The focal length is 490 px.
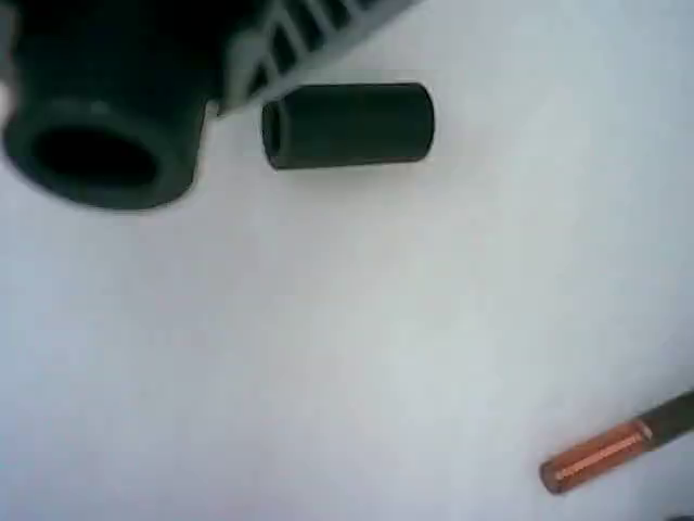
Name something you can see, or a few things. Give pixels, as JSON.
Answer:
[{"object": "loose sleeve", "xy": [347, 124]}]

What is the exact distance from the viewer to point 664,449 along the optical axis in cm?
19.5

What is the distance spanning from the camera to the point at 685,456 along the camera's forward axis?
19.2cm

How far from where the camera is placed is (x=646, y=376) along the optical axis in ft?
0.664

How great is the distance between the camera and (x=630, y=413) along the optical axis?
0.202m
